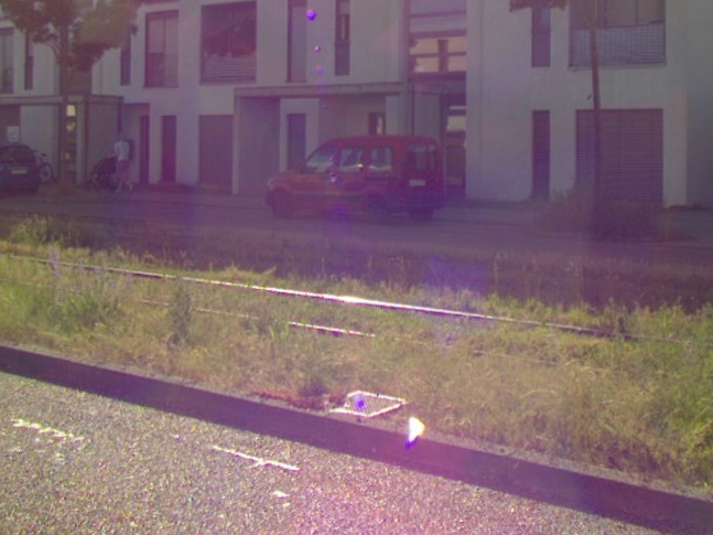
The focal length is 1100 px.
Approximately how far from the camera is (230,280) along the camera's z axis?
1214 cm

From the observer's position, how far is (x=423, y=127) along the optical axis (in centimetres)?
2687

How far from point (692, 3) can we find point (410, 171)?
884 cm

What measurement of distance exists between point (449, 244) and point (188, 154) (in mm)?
19589

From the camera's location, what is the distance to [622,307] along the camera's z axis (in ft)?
32.2

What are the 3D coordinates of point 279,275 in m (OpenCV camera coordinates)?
(-0.89, 0.08, 12.71)

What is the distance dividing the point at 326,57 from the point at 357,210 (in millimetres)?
11059

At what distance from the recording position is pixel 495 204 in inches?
1126

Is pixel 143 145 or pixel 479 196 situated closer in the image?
pixel 479 196

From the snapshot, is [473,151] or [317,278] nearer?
[317,278]

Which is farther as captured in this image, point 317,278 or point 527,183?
point 527,183

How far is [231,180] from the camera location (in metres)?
30.0

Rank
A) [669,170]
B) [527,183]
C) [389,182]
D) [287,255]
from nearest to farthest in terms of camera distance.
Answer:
[287,255] → [389,182] → [669,170] → [527,183]

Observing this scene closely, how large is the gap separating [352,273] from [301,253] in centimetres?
234

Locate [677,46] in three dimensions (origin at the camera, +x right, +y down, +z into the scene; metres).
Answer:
(7.47, -4.97, 25.48)

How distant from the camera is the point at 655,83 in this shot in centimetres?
2590

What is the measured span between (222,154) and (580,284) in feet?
79.4

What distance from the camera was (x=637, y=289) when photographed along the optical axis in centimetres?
1178

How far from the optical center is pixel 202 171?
35.5 m

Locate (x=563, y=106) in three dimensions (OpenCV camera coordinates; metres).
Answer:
(5.16, -3.90, 27.37)

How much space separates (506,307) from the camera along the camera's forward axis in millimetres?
10412

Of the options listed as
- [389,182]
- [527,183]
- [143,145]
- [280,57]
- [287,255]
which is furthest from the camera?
[143,145]

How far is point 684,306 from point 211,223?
13.3m
